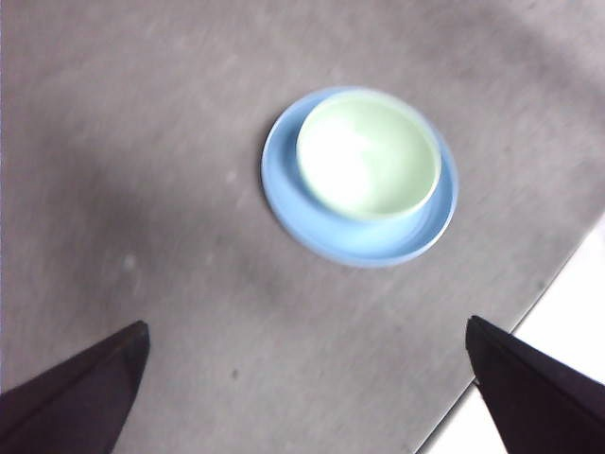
nearer the camera, pixel column 45, row 436 or pixel column 289, row 245 = Pixel column 45, row 436.
pixel column 552, row 433 observed depth = 8.4 centimetres.
Euclidean distance pixel column 392, row 351 to pixel column 284, row 327 = 10.4 centimetres.
point-to-point distance pixel column 45, row 436–pixel column 129, row 380 = 2.9 centimetres.
pixel column 284, row 327 z distance from camera = 38.9 centimetres.
measured distance pixel column 552, row 433 to pixel column 289, row 245 = 34.2 centimetres.
